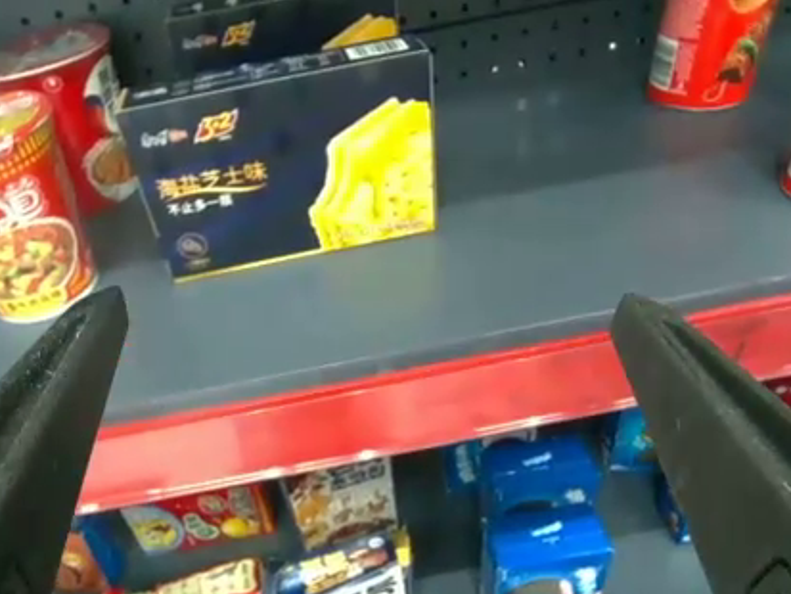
The estimate for the length of the navy box at (284, 146) is 15 centimetres.
Straight-line distance, the tall red can at (713, 23) to the red chips can at (54, 62): 42 centimetres.
From the camera's viewpoint, the farther of the red chips can at (54, 62) and the navy box at (284, 146) is the red chips can.
From where the picture was taken, the tall red can at (713, 23) is about 40 centimetres away.
A grasp on the navy box at (284, 146) requires a jaw opening of about 10 centimetres.
The grey shelf board at (611, 196) lies at roughly 38 centimetres from the camera.
